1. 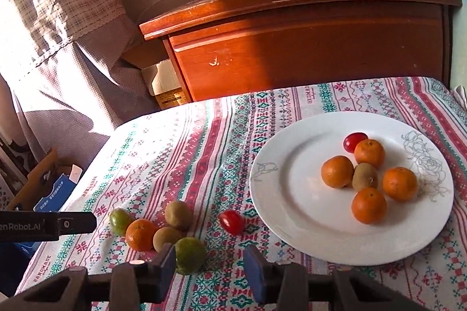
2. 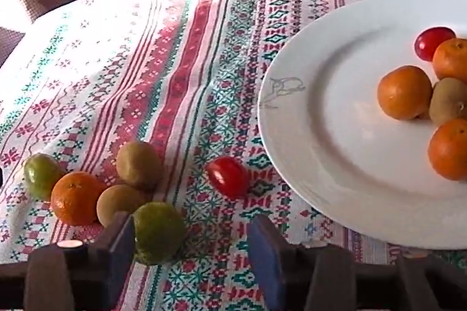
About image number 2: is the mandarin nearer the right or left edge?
Left.

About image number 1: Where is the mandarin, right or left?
Left.

